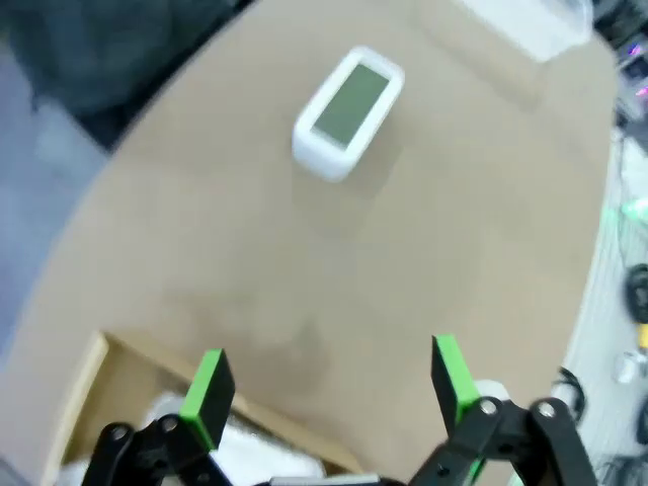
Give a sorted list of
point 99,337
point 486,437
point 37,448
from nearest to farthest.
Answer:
point 486,437, point 99,337, point 37,448

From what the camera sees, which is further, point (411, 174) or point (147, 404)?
point (411, 174)

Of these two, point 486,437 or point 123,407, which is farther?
point 123,407

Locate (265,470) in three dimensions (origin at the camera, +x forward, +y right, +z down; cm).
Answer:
(25.7, -4.9, 17.9)

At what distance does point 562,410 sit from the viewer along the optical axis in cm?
8.4

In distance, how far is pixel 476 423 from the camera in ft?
0.287

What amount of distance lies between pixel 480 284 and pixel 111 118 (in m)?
0.641

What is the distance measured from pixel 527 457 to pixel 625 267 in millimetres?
818

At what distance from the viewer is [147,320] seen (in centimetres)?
33.1

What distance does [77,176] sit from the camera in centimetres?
122.0

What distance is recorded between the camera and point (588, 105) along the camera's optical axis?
0.507 m

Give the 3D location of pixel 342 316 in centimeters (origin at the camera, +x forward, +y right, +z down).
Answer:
(36.7, 1.6, 6.8)

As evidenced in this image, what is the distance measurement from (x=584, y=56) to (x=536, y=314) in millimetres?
552

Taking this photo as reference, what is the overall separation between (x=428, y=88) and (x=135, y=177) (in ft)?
1.220

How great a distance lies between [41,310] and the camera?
30.8cm

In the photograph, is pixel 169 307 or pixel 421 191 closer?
pixel 169 307

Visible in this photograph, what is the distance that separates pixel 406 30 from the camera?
44.8 cm

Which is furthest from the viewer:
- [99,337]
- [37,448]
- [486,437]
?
[37,448]

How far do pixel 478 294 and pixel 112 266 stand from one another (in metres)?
0.401

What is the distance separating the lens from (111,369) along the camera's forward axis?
311 mm

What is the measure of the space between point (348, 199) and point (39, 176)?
4.860ft

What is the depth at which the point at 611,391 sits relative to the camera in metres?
0.566

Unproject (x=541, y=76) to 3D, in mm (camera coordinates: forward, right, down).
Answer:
(490, 356, -286)
